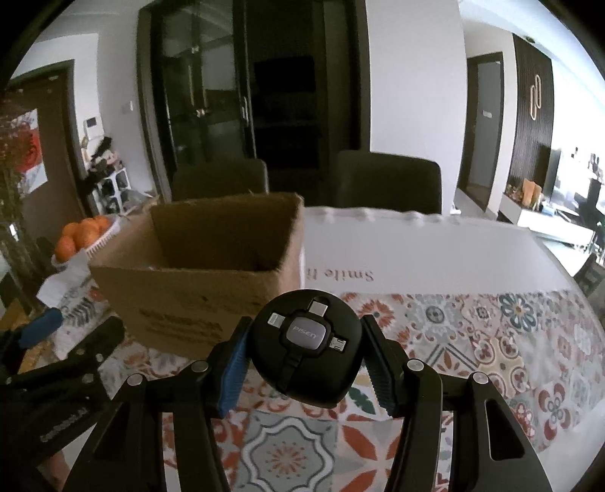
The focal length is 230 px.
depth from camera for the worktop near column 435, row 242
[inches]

About 17.4 inches from the camera.

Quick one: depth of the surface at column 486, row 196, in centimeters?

Roughly 223.1 centimeters.

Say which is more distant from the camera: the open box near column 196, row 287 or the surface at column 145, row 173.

Probably the surface at column 145, row 173.

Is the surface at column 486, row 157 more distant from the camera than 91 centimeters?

Yes

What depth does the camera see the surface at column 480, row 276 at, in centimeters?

The camera is 34.8 centimeters from the surface at column 480, row 276.

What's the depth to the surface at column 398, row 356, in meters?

The surface at column 398, row 356 sits about 0.079 meters away.

